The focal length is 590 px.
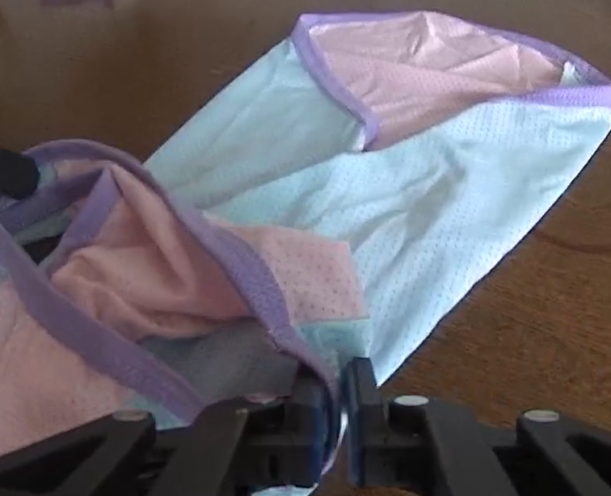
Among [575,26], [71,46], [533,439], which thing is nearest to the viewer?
[533,439]

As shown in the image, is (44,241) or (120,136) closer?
(44,241)

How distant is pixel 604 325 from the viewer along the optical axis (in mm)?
188

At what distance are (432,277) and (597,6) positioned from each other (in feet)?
1.13

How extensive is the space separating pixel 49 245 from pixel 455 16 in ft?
1.05

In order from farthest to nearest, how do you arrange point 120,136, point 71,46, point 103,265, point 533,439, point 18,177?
1. point 71,46
2. point 120,136
3. point 18,177
4. point 103,265
5. point 533,439

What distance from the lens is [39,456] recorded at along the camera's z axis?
2.88 inches

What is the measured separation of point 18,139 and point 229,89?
13.2cm

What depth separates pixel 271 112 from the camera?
0.32m

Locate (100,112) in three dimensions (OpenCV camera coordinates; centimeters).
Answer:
(-12.2, -8.0, 33.9)

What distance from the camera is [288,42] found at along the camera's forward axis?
380mm

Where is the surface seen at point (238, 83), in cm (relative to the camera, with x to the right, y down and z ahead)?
(-3.9, -9.5, 34.1)

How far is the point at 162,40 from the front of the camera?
0.42 meters

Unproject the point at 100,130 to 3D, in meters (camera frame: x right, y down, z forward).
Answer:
(-0.116, -0.066, 0.323)

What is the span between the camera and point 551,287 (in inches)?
8.04

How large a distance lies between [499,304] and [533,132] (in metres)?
0.11

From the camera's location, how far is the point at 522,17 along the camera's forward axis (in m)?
0.40

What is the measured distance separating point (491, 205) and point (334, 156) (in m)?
0.07

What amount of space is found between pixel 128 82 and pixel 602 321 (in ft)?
1.01

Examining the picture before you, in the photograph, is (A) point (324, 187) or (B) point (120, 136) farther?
(B) point (120, 136)

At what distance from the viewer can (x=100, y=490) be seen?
0.220 feet

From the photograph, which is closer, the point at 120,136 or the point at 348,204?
the point at 348,204

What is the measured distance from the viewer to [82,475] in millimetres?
70
